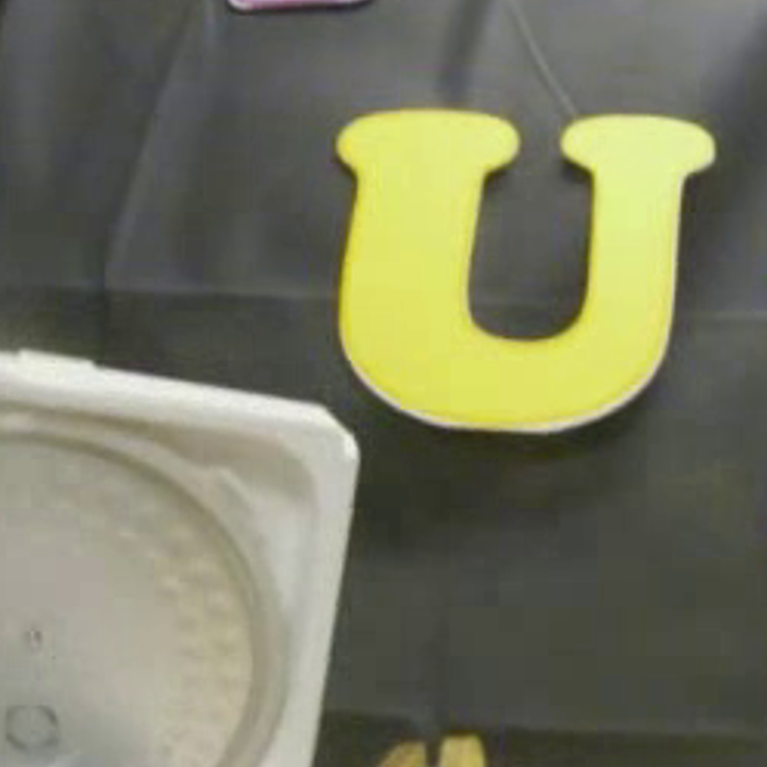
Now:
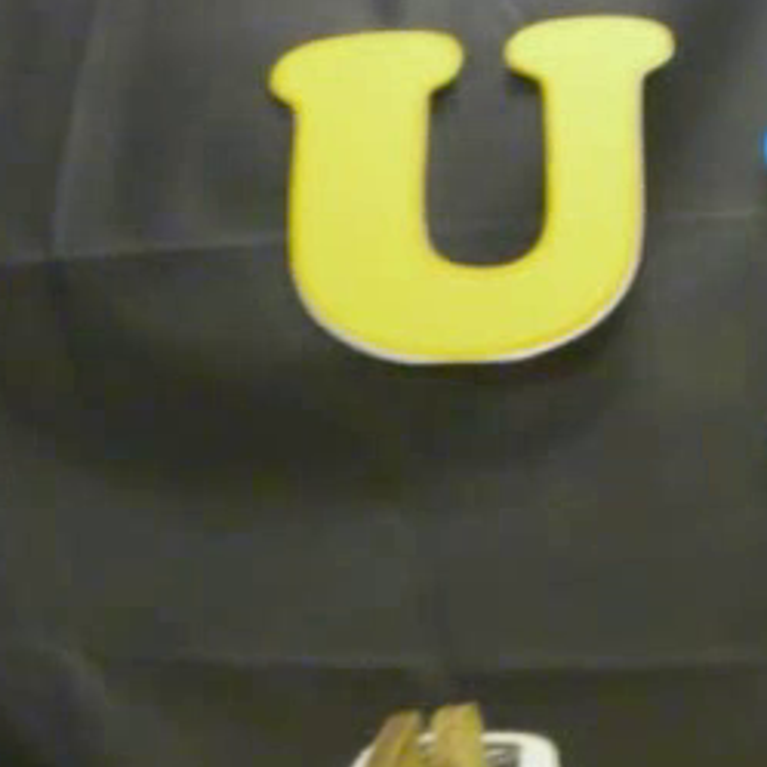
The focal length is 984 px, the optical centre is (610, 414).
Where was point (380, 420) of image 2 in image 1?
[404, 479]
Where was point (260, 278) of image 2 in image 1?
[306, 331]
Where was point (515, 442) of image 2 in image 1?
[533, 511]
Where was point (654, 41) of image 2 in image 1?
[698, 144]
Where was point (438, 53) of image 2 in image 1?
[497, 137]
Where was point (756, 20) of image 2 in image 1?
out of view
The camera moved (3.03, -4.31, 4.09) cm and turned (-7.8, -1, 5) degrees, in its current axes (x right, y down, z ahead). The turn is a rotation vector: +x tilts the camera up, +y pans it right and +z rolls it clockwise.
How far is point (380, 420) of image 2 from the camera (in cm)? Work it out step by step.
Match in image 1: (404, 479)
Lens distortion: too large to triangulate
Estimated depth ≈ 78.6 cm
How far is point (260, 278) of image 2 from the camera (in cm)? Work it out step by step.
Match in image 1: (306, 331)
Lens distortion: too large to triangulate
Estimated depth ≈ 78.4 cm
